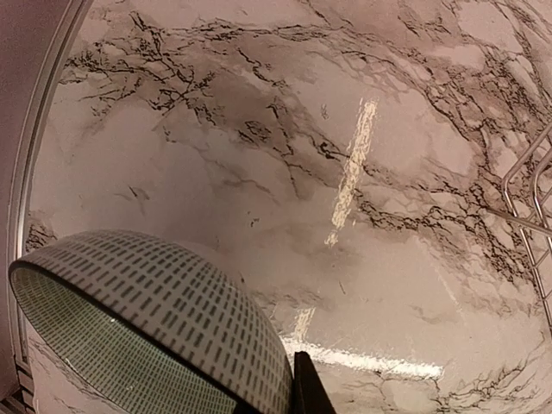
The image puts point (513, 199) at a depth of 14.5 cm.
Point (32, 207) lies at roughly 14.7 cm from the camera.
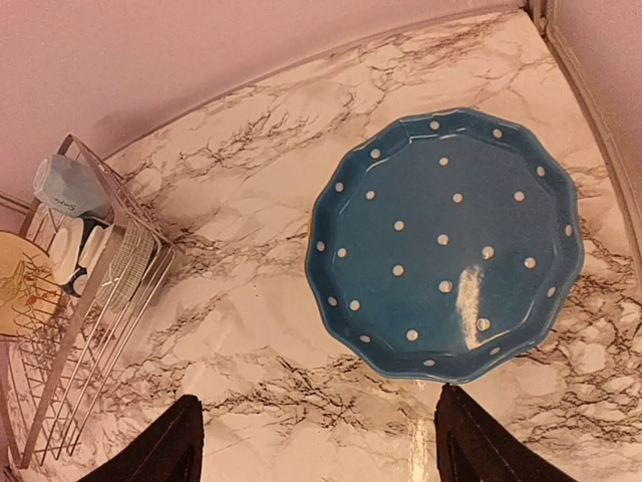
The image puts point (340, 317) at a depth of 24.0 cm.
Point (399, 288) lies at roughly 23.0 cm from the camera.
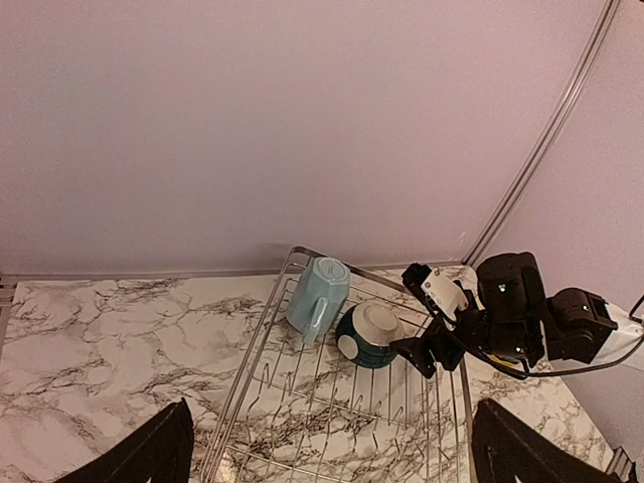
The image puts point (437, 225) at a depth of 82.3 cm.
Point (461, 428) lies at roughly 49.8 cm from the camera.
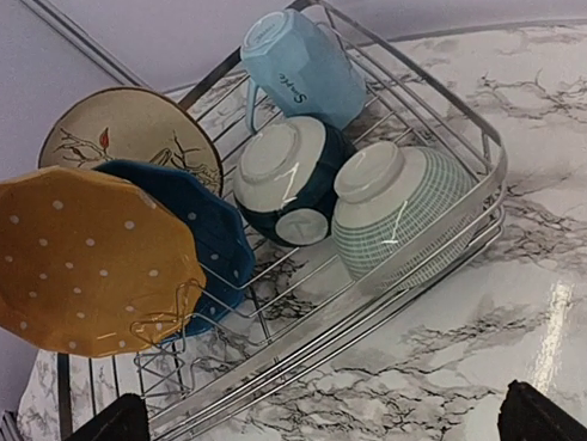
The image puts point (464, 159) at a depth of 31.8 cm.
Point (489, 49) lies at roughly 35.4 cm from the camera.
